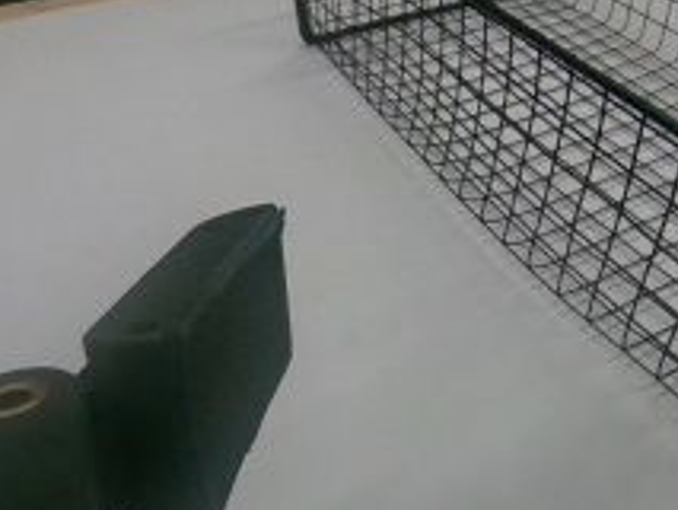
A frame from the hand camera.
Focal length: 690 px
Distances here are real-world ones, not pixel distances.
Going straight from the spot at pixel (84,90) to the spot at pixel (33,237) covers 10 cm.
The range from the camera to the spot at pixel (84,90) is 34 cm.
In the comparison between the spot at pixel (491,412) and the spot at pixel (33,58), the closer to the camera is the spot at pixel (491,412).
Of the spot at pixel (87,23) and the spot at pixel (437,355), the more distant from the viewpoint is the spot at pixel (87,23).
